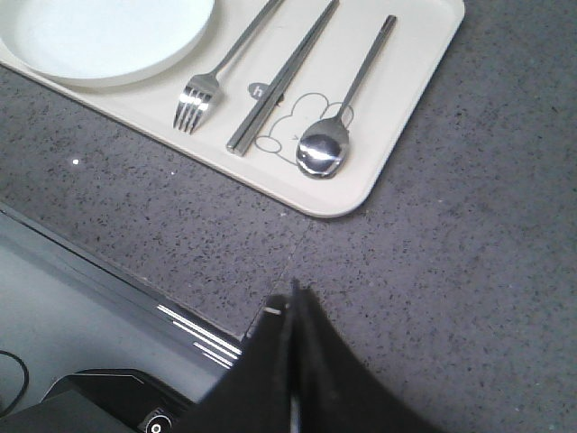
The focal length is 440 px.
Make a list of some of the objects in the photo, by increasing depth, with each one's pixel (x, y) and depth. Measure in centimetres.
- metal spoon: [324, 146], 32.4 cm
- metal chopsticks: [241, 141], 33.5 cm
- metal fork: [196, 96], 34.3 cm
- beige tray: [396, 82], 36.8 cm
- white plate: [78, 42], 38.0 cm

